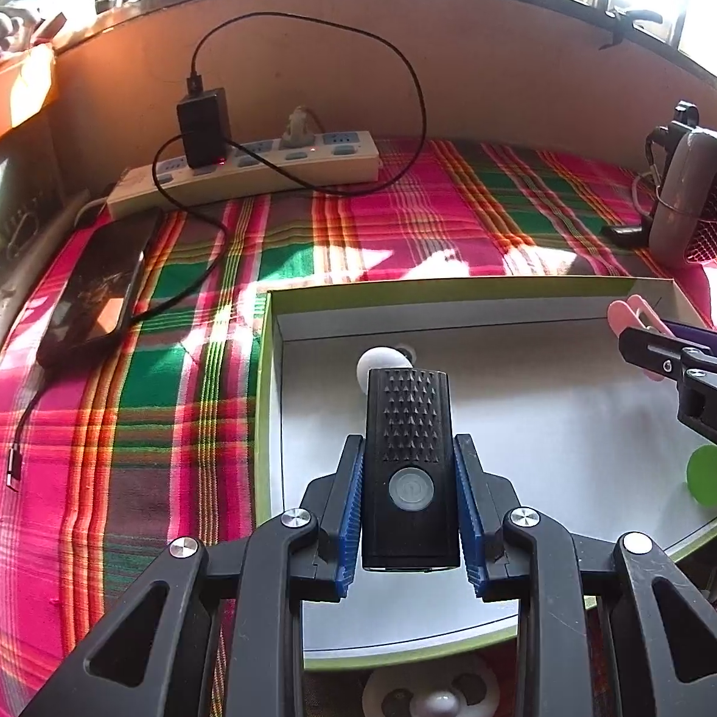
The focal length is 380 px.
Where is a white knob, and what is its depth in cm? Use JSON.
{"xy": [375, 358], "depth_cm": 15.2}
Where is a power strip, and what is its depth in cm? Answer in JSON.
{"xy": [341, 157], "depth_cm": 27.9}
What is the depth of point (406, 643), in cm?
10.3
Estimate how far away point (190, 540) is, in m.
0.066
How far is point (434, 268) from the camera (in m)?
0.231
